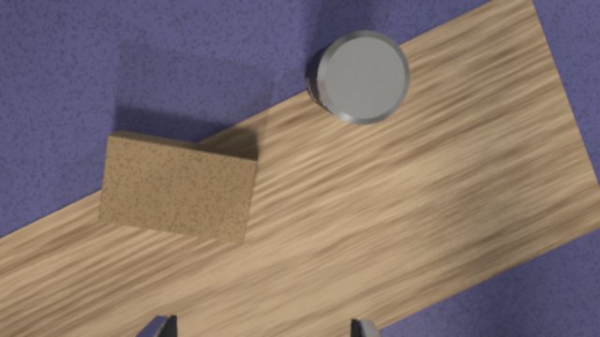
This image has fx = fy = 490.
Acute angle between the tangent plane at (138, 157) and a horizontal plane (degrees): 0°
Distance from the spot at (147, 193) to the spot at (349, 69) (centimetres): 19.7 cm
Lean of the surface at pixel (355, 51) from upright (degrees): 90°
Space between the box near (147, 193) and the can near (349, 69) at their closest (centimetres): 6.4 cm
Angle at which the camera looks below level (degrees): 79°
